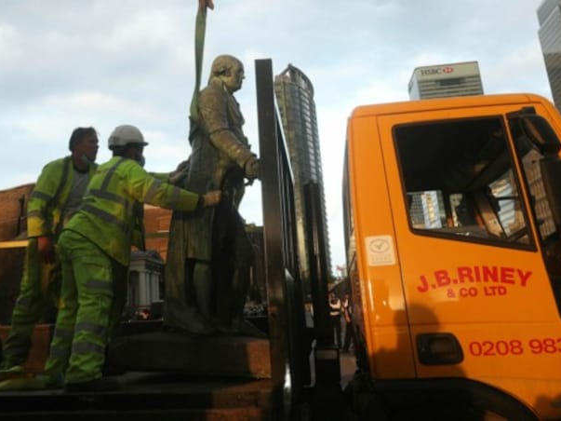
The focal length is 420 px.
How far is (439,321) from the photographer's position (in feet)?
7.42

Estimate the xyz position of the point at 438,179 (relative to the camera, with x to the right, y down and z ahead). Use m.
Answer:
(1.27, -0.25, 3.30)

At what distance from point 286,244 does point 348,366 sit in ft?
19.5

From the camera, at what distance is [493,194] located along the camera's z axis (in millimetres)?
2957

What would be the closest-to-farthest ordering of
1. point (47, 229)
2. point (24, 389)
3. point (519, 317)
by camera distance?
point (519, 317) < point (24, 389) < point (47, 229)

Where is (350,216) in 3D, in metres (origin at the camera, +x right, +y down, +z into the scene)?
(0.51, 0.04, 3.03)

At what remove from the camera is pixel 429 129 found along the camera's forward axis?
271 centimetres

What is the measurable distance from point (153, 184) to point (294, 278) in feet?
4.56

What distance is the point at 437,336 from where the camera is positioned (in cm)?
226

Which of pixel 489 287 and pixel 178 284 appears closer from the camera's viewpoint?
pixel 489 287

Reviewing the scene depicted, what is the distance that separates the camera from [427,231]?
2.41 metres

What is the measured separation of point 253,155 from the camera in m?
2.70

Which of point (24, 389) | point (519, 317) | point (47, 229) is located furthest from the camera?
point (47, 229)

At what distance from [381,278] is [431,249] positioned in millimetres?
329

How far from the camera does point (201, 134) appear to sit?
3.15 meters

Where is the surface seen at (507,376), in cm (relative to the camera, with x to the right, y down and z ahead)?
(119, 87, 214)

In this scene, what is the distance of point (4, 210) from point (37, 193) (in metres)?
41.0

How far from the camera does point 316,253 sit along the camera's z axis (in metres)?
3.94

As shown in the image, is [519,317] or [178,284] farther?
[178,284]

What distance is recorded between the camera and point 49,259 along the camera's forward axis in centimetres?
345

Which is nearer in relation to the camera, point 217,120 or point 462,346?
point 462,346

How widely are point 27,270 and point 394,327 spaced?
3063 mm

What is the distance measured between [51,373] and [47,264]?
1.08 m
